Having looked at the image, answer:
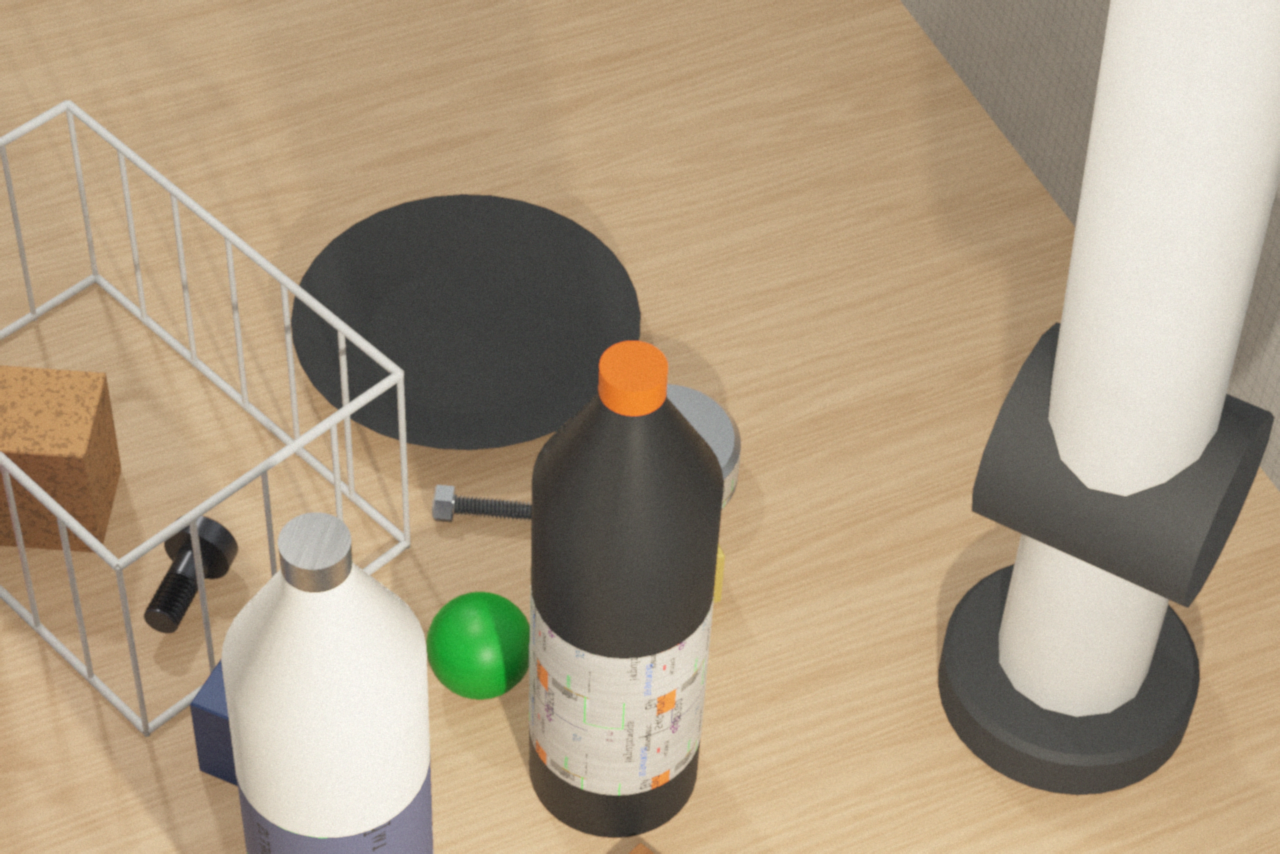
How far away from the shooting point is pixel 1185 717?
1.45m

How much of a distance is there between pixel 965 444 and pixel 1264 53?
1.914 feet

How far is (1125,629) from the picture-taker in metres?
1.39

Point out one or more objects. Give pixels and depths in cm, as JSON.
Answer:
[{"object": "bolt", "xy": [183, 571], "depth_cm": 148.8}]

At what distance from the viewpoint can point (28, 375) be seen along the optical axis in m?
1.50

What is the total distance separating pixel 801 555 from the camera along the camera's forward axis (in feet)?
5.07

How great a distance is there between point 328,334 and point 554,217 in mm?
159

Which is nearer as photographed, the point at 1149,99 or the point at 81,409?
the point at 1149,99

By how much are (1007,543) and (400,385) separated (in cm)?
36.1

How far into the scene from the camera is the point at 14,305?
5.406 feet

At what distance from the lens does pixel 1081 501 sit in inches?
51.45

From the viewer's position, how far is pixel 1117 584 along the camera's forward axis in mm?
1355

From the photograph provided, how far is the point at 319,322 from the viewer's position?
1.63m

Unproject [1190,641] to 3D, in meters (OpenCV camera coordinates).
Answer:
(0.291, 0.113, 1.475)

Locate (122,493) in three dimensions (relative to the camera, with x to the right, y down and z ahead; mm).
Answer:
(-289, 37, 1558)

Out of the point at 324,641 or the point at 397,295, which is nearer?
the point at 324,641

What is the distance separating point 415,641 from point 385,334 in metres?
0.46

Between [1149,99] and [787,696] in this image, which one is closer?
[1149,99]
